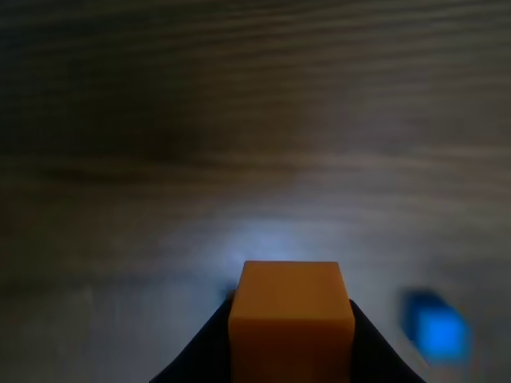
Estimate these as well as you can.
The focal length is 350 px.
the blue cube located at x=438, y=330 camera depth: 21.3 centimetres
d(the blue cube located at x=438, y=330, the small orange cube located at x=293, y=309): 18.0 centimetres
viewer distance to the small orange cube located at x=293, y=309: 7.1 centimetres
width across the blue cube located at x=438, y=330: 3.5 centimetres
